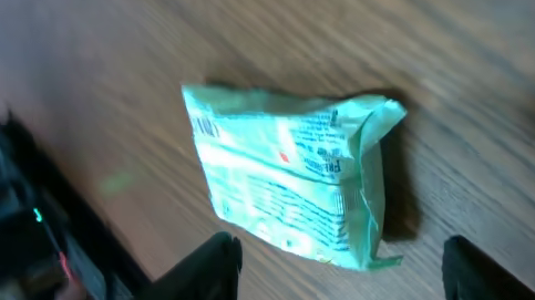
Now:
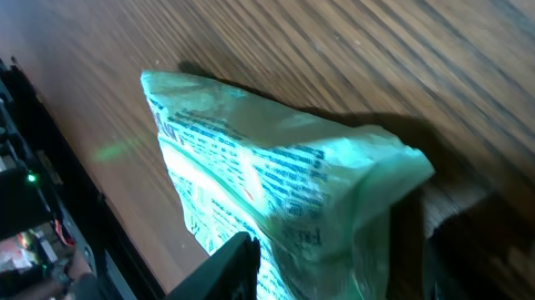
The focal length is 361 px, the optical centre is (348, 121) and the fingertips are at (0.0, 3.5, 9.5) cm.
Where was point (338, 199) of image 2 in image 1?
[349, 138]
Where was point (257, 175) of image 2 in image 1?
[292, 136]
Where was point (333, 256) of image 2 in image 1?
[349, 178]
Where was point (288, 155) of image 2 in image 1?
[314, 116]
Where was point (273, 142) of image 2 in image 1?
[301, 112]
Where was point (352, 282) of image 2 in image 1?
[362, 200]
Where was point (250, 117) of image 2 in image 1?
[278, 103]
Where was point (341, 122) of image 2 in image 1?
[342, 98]
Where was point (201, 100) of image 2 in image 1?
[235, 100]
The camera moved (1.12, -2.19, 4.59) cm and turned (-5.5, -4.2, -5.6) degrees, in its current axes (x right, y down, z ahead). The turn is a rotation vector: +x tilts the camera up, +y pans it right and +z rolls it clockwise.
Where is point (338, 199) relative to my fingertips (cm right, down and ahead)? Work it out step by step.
In image 1: (349, 138)
Lens distortion: small
With the camera's turn undone = (349, 138) rotated by (5.5, 4.2, 5.6) degrees = (376, 105)
Shift in y = 105 − 199 = -94 px
Pixels from centre = 105 − 121 = -16 px
Depth = (focal length × move down − pixels from centre × move ahead) / shift = (361 × (-2.19) − (-16) × 4.59) / (-94) = (-790.59 − (-73.44)) / (-94) = -717.15 / (-94) = 7.6 cm
Right of the camera = (x − centre x) × depth / focal length = (338 − 348) × 7.6 / 361 = -0.2 cm
Down from the camera = (y − centre y) × depth / focal length = (199 − 121) × 7.6 / 361 = 1.6 cm
Offset = (right, down, depth) − fingertips = (-0.2, 1.6, 7.6) − (0.0, 3.5, 9.5) = (-0.2, -1.9, -1.9) cm
If I closed now, would that point be between the fingertips? no
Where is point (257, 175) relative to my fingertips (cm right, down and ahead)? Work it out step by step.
In image 1: (292, 136)
Lens distortion: small
With the camera's turn undone = (292, 136) rotated by (5.5, 4.2, 5.6) degrees = (319, 97)
Shift in y = 97 − 175 = -78 px
Pixels from centre = 97 − 121 = -24 px
Depth = (focal length × move down − pixels from centre × move ahead) / shift = (361 × (-2.19) − (-24) × 4.59) / (-78) = (-790.59 − (-110.16)) / (-78) = -680.43 / (-78) = 8.7 cm
Right of the camera = (x − centre x) × depth / focal length = (257 − 348) × 8.7 / 361 = -2.2 cm
Down from the camera = (y − centre y) × depth / focal length = (175 − 121) × 8.7 / 361 = 1.3 cm
Offset = (right, down, depth) − fingertips = (-2.2, 1.3, 8.7) − (0.0, 3.5, 9.5) = (-2.2, -2.2, -0.8) cm
If I closed now, would that point be between the fingertips? no
